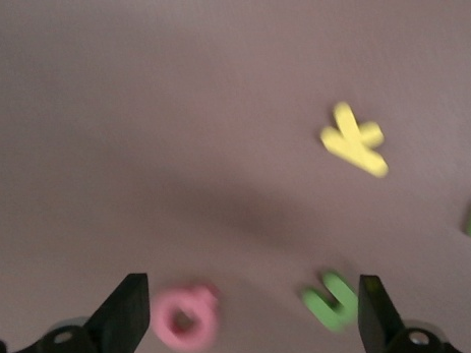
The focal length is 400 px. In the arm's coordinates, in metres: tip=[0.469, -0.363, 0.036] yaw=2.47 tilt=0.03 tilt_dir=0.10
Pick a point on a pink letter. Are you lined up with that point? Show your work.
Pink letter: at (184, 316)
Where the gripper would land: (260, 259)
Error right in the image ~ -0.042 m
Error up in the image ~ -0.032 m
Image right, in the arm's axes = (cos(yaw), sin(yaw)) = (cos(2.47), sin(2.47)) = (-0.783, 0.622)
Image up, in the arm's axes = (-sin(yaw), cos(yaw)) = (-0.622, -0.783)
Move = error right * image right + error up * image up = -0.042 * (-0.783, 0.622) + (-0.032) * (-0.622, -0.783) = (0.053, -0.001) m
Goal = tip + move = (0.469, -0.363) + (0.053, -0.001) = (0.522, -0.364) m
Length of the move = sqrt(0.053**2 + (-0.001)**2) = 0.053 m
Lined up (within 0.02 m)? 0.053 >= 0.02, so no
